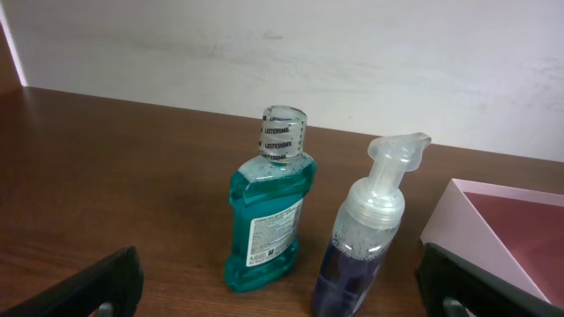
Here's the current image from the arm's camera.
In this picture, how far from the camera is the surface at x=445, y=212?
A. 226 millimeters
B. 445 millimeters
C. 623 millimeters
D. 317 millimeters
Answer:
D
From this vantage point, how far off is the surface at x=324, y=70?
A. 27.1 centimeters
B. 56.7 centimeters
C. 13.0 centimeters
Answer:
B
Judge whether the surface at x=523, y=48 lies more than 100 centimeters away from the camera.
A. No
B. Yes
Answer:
A
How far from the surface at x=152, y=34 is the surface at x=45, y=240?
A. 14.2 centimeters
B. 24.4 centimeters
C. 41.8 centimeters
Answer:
C
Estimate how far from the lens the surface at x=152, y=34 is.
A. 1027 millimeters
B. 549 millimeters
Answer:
B
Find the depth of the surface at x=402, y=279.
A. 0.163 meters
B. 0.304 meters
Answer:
B
